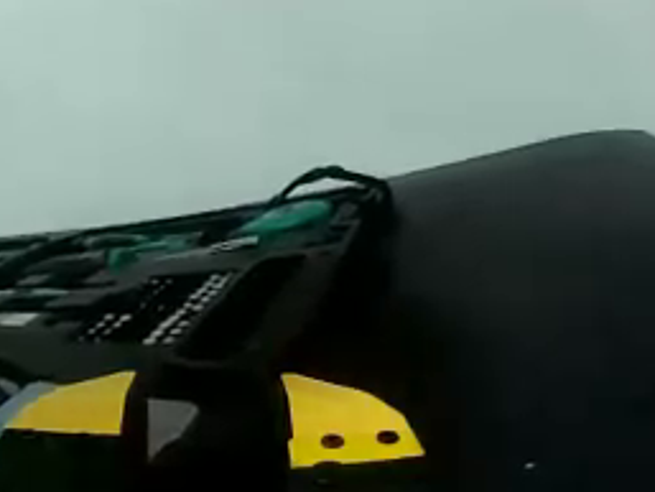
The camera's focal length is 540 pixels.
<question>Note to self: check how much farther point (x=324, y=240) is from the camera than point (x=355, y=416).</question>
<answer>176 millimeters.</answer>
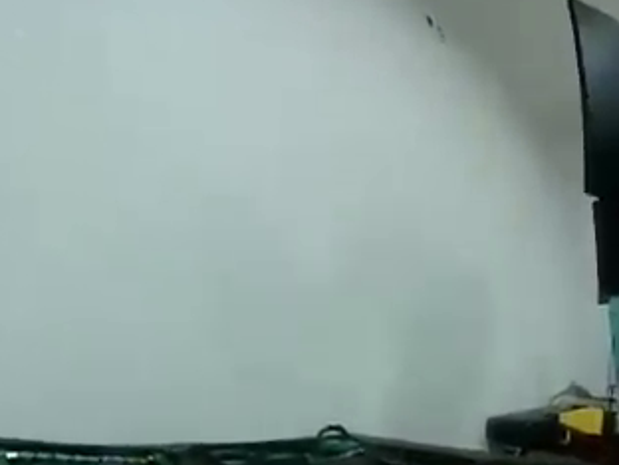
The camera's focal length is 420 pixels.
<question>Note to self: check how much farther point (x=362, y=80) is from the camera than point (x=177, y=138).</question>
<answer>400 millimeters.</answer>
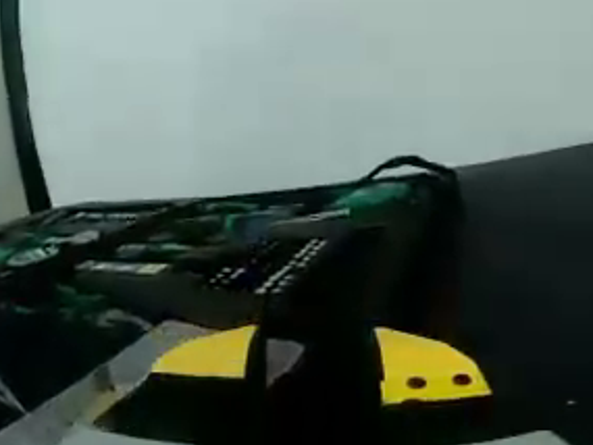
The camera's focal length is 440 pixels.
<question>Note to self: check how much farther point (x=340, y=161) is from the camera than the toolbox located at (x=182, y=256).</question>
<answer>317 millimeters.</answer>
